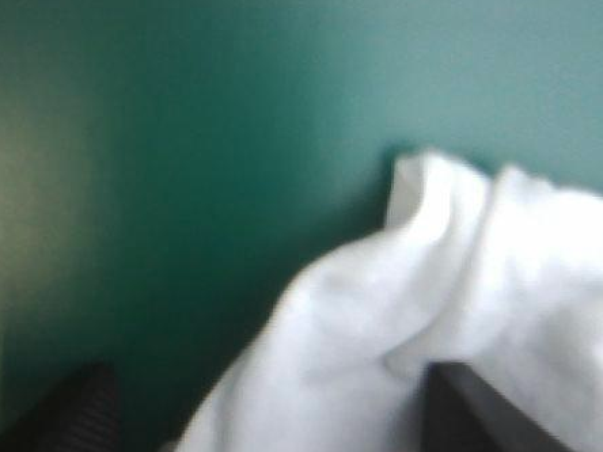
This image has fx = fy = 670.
The left/right displacement of the T-shirt at [547, 281] relative to the tool tip is 1.8 inches right.
From the hand camera's perspective, the T-shirt at [547, 281] is offset from the gripper centerline by 0.9 inches up.
